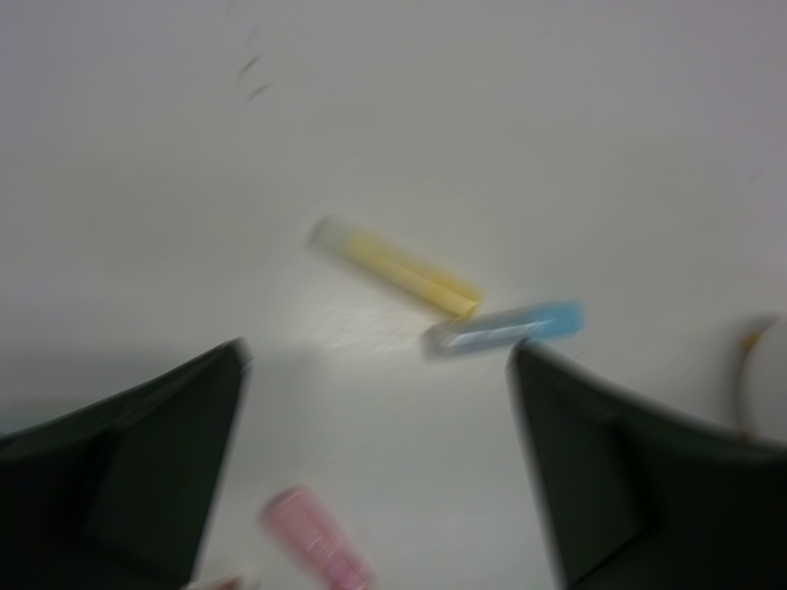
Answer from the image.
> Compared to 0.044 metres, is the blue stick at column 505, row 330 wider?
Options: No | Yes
No
